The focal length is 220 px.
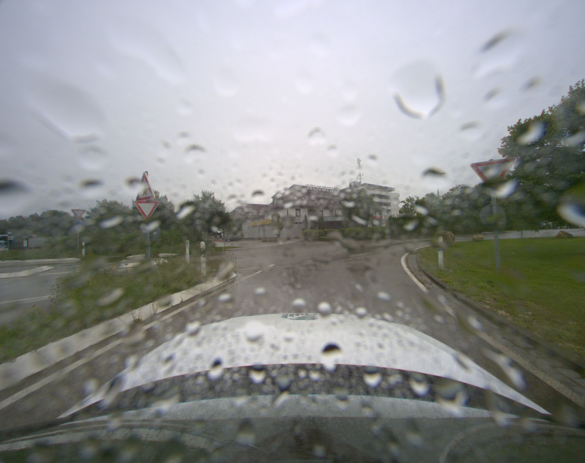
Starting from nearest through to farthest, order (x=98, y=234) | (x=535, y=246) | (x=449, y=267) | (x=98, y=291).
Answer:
(x=98, y=291) → (x=449, y=267) → (x=535, y=246) → (x=98, y=234)

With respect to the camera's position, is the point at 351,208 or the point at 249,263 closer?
the point at 249,263

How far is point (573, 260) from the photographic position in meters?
6.80

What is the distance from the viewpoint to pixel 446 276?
6316 millimetres

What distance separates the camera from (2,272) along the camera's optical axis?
894cm

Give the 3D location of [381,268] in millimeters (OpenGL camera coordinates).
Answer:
(3084, -1378, -7995)

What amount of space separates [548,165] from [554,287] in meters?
5.95

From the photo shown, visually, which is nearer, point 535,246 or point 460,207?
point 535,246

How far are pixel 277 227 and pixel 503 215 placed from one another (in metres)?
26.2

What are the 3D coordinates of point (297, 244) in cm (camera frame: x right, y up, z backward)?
(5, -156, -2369)

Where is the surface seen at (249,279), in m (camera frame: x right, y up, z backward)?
(-1.54, -1.56, -7.09)

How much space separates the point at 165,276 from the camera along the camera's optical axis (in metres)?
5.54

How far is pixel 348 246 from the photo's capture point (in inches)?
677

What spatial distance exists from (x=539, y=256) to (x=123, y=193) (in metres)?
13.5

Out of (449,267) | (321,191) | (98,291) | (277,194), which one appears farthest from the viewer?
(321,191)

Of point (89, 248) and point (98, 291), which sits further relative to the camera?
point (89, 248)

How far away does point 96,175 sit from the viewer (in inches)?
207

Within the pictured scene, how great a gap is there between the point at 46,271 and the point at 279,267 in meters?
10.9

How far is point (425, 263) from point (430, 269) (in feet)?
2.46

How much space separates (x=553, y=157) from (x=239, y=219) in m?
68.4

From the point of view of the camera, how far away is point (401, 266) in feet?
26.5

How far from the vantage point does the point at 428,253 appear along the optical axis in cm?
1041

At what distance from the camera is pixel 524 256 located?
8.20 m
